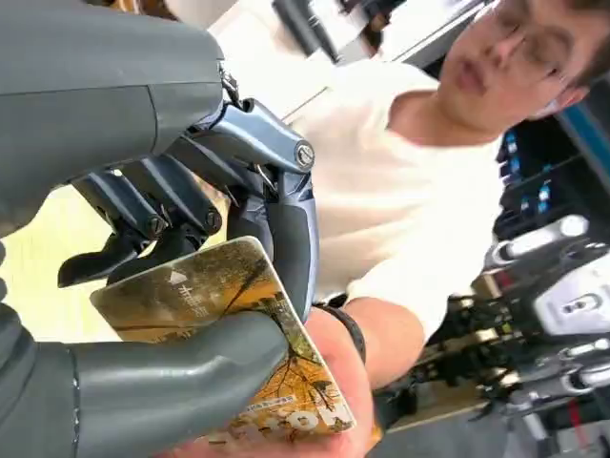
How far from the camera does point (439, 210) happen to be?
628mm

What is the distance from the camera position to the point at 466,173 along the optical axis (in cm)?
63.6

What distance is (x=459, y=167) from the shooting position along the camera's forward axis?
63.3 cm

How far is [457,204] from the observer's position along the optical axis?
0.633 meters

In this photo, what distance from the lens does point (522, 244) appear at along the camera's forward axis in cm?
183.8
